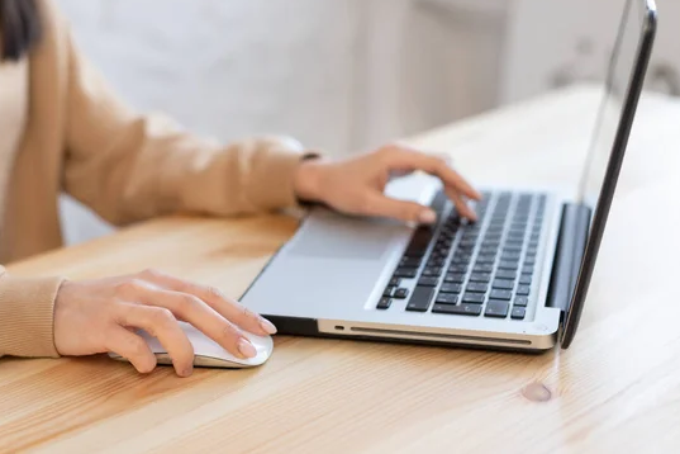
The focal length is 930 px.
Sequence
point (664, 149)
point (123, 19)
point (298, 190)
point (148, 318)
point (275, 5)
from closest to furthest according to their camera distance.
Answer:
point (148, 318)
point (298, 190)
point (664, 149)
point (123, 19)
point (275, 5)

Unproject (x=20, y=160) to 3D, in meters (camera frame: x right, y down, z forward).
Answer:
(-0.39, -0.08, 1.14)

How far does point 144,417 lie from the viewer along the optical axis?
2.02 feet

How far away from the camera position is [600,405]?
2.05ft

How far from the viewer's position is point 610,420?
1.99 feet

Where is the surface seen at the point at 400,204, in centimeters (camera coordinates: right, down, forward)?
(6, -2, 92)

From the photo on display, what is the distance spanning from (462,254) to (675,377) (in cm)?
23

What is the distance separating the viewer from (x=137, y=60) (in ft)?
5.88

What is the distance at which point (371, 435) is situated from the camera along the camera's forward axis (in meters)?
0.59

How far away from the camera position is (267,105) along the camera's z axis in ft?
6.98

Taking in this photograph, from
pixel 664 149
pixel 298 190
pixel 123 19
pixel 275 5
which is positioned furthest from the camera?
pixel 275 5

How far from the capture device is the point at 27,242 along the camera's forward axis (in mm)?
1189

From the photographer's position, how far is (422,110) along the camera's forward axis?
235 cm

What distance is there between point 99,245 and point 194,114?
1.07 meters

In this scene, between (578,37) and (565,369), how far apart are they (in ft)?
4.82

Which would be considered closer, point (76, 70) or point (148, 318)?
point (148, 318)

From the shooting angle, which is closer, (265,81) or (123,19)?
(123,19)

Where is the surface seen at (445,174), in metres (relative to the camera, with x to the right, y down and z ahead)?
(0.10, -0.05, 0.93)

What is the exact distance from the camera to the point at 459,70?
2.27m

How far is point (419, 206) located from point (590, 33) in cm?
122

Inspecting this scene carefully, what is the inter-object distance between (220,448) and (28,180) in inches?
26.5

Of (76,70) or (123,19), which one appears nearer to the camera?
(76,70)

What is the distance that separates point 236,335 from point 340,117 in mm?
1685
